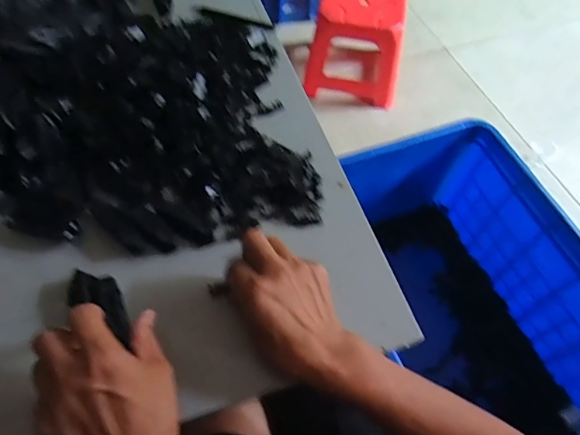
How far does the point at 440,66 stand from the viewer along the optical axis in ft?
4.860

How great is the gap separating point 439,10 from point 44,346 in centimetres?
202.8

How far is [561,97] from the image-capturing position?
5.178ft

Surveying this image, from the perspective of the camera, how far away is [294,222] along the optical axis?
45.3 centimetres

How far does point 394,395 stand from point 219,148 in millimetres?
296

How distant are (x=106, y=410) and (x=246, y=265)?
0.137m

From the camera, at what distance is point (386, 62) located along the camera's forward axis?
1.219 m

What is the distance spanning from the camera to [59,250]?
427 mm

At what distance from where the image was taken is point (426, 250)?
3.296 feet

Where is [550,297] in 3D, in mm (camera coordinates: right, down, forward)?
(495, 152, 843)

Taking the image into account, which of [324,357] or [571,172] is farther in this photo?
[571,172]

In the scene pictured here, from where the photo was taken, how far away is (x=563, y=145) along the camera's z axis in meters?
1.612

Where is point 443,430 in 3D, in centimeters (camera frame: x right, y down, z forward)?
(11.4, 15.8, 33.3)

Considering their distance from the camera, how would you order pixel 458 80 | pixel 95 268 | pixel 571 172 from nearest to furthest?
pixel 95 268
pixel 458 80
pixel 571 172

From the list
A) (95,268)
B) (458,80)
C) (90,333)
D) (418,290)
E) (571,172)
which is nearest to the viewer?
(90,333)

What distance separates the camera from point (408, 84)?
1.480 meters

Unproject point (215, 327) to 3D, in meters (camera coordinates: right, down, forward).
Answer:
(-0.067, 0.098, 0.401)

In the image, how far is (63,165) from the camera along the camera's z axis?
44.3 cm

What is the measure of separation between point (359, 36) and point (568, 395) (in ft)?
3.179

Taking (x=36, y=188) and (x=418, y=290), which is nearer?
(x=36, y=188)

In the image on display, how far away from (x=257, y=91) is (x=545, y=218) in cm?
58.5

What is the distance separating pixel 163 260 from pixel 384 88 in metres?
1.043

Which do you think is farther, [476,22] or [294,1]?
[476,22]
